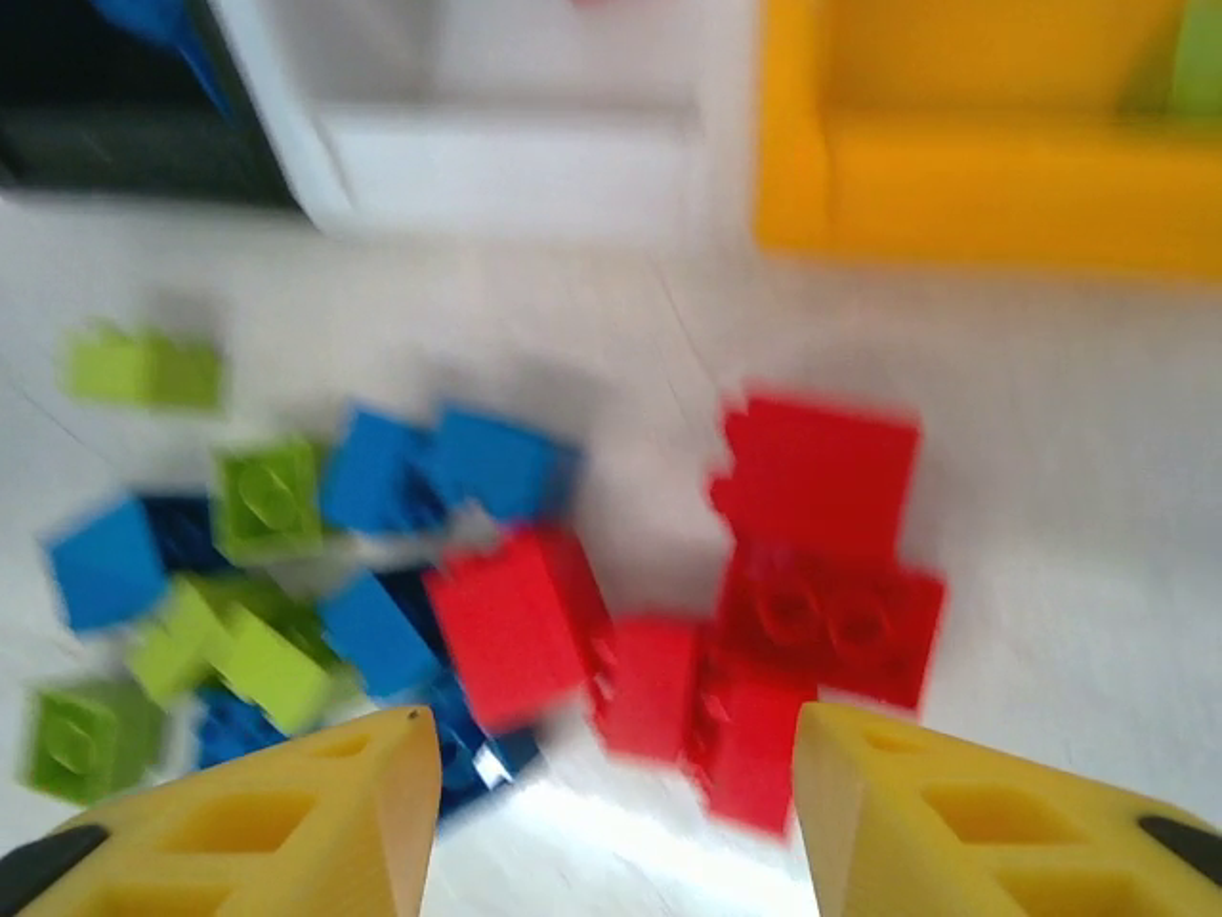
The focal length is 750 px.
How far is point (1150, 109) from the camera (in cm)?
17.1
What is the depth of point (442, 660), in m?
0.186
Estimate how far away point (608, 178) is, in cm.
16.9
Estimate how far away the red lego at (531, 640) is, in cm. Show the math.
Real size ~ 3.8 cm
Opposite edges: (498, 551), (555, 703)
Size in the image = sqrt((555 - 498)**2 + (703 - 551)**2) = 162 px
Distance from the camera = focal length * real size / size in the image = 750 * 3.8 / 162 = 17.6 cm
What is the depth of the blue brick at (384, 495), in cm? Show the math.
Real size ~ 2.9 cm
Opposite edges: (372, 534), (408, 425)
Size in the image = sqrt((408 - 372)**2 + (534 - 425)**2) = 115 px
Distance from the camera = focal length * real size / size in the image = 750 * 2.9 / 115 = 18.9 cm
